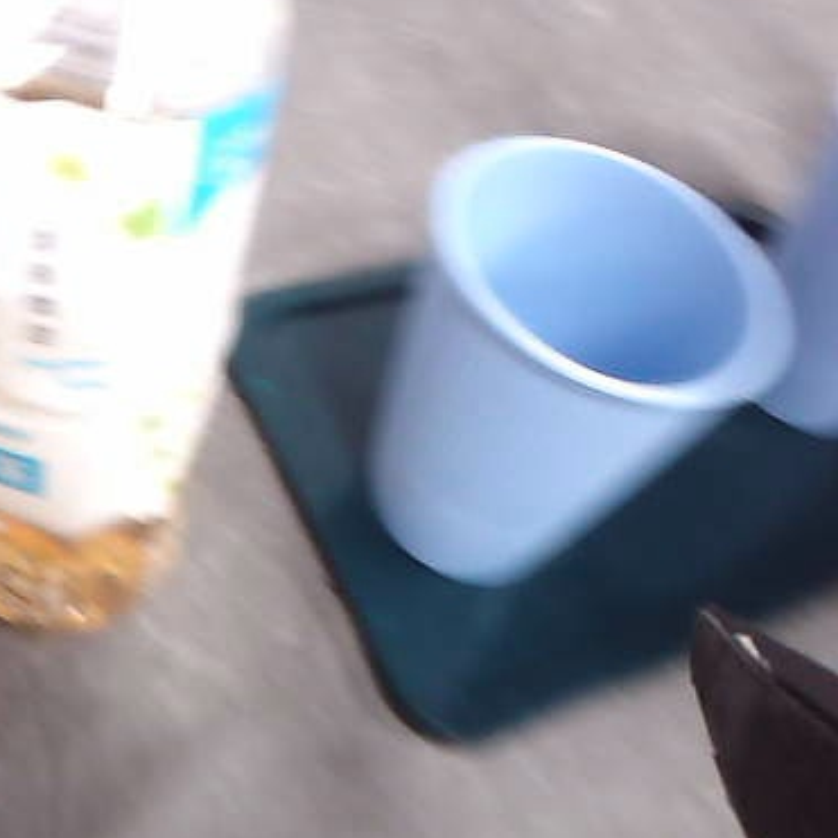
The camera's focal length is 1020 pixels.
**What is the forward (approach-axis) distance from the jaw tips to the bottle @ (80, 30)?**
0.053 m.

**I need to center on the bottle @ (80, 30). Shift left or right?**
Left.

